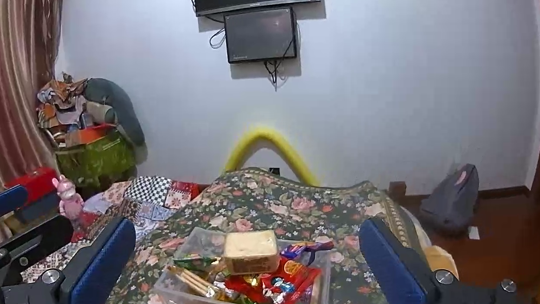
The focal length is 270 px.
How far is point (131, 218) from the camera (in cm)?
106.4
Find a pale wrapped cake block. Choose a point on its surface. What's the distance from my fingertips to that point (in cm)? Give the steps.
Where the fingertips would meet: at (247, 220), depth ≈ 12.9 cm
Pale wrapped cake block: at (251, 250), depth ≈ 35.4 cm
Ahead = object depth − fingertip depth = 35.4 − 12.9 = 22.5 cm
Right of the fingertips ≈ 0.7 cm
Down from the fingertips ≈ 10.9 cm
Distance = √(ahead² + right² + down²) = √(22.5² + 0.7² + 10.9²) = 25.0 cm
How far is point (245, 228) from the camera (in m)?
0.609
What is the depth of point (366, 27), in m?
1.276
